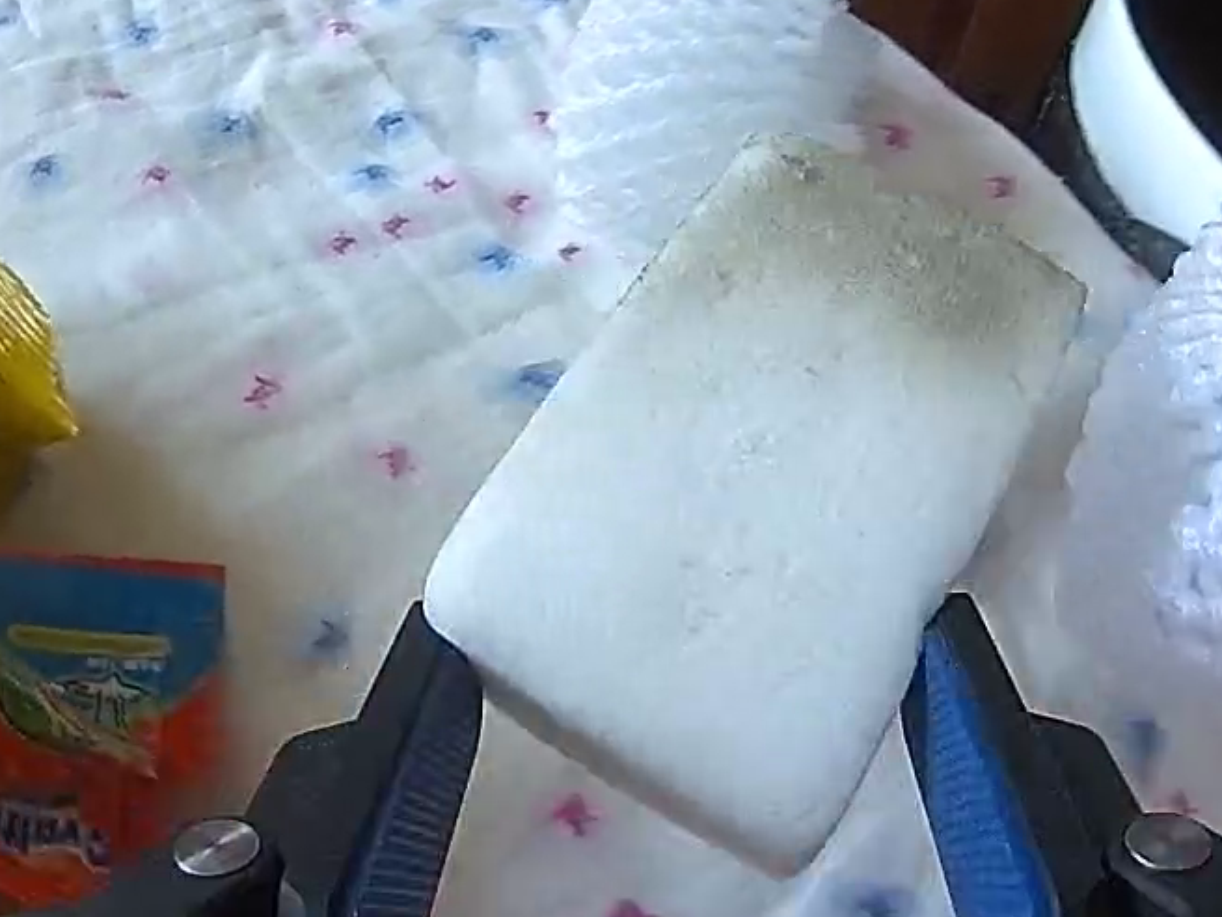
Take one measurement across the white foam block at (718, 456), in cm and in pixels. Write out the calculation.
True size ≈ 4.7 cm
Edge pixels: (569, 371), (947, 587)
Size in pixels = √((947 - 569)² + (587 - 371)²) = 435 px
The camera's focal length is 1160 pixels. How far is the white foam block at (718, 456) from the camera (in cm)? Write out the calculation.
Distance from the camera = focal length · true size / size in pixels = 1160 · 4.7 / 435 = 12.5 cm
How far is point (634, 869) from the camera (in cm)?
15.8
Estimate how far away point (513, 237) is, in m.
0.230
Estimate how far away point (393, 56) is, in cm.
26.1
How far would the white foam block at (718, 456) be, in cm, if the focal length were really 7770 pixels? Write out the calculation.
Distance from the camera = focal length · true size / size in pixels = 7770 · 4.7 / 435 = 84.0 cm
